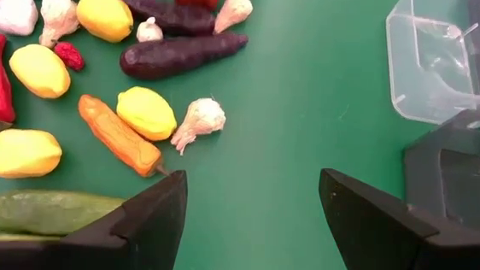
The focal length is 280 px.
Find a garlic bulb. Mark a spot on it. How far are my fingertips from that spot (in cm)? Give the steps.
Where the fingertips would meet: pixel (249, 185), depth ≈ 10.9 cm
Garlic bulb: pixel (203, 121), depth ≈ 31.5 cm
Ahead = object depth − fingertip depth = 31.5 − 10.9 = 20.6 cm
Right of the fingertips ≈ -3.2 cm
Down from the fingertips ≈ -3.7 cm
Straight-line distance = √(ahead² + right² + down²) = √(20.6² + (-3.2)² + (-3.7)²) = 21.2 cm
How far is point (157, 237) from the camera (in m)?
0.076
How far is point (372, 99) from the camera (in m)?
0.390
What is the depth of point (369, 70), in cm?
40.7
